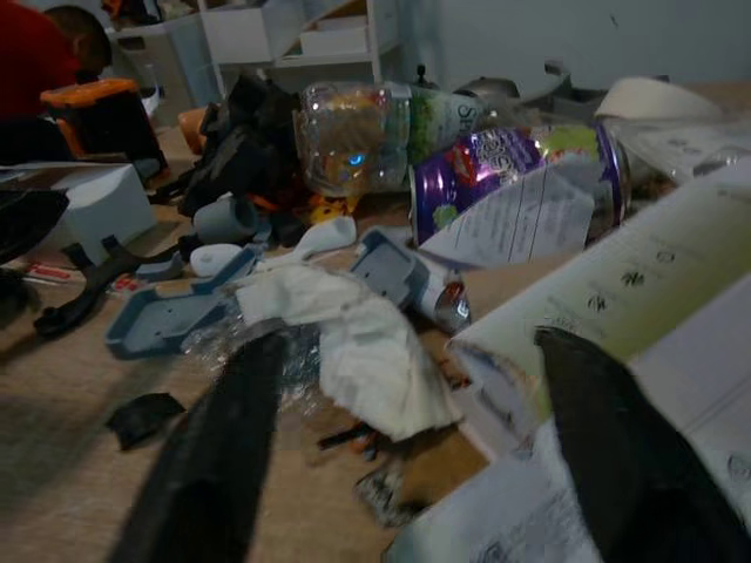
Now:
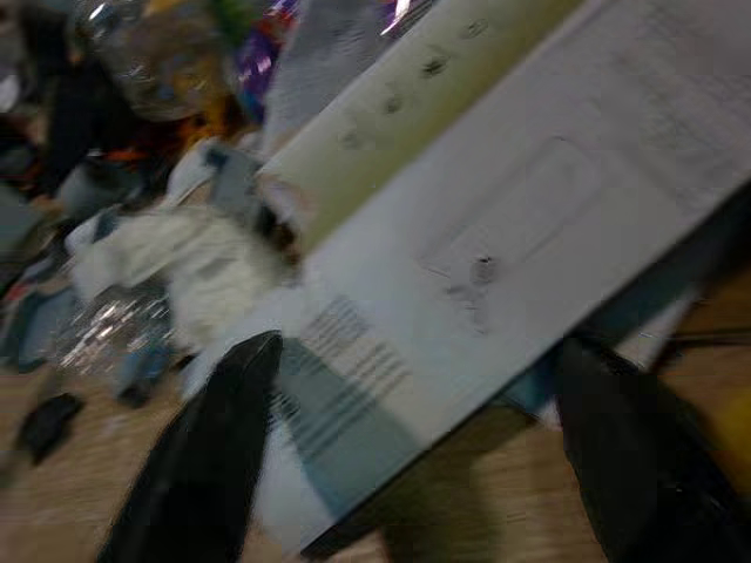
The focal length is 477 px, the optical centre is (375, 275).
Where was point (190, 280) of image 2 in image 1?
[344, 339]
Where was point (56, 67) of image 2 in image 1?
[244, 119]
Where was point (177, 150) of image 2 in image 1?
[305, 214]
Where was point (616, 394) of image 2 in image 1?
on the gripper
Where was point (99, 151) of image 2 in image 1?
[247, 193]
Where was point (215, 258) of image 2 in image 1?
[373, 329]
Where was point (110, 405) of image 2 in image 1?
hidden
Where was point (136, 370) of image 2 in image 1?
hidden
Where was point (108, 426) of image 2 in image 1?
hidden
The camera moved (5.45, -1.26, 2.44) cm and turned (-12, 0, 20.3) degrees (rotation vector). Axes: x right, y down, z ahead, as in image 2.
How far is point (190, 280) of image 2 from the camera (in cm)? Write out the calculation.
In image 1: (344, 339)
Lens distortion: small
Without the rotation = (344, 339) rotated by (12, 0, -20.3) degrees = (351, 247)
Disparity in x = 351 − 190 = 161 px
Pixels from centre = 351 − 375 = -24 px
Depth = (focal length × move right − pixels from centre × move ahead) ÷ disparity = (477 × 5.45 − (-24) × 2.44) ÷ 161 = (2599.65 − (-58.56)) ÷ 161 = 2658.21 ÷ 161 = 16.5 cm
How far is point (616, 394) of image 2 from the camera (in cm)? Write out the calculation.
In image 1: it moves with the camera, so can't triangulate
Depth ≈ 8.1 cm
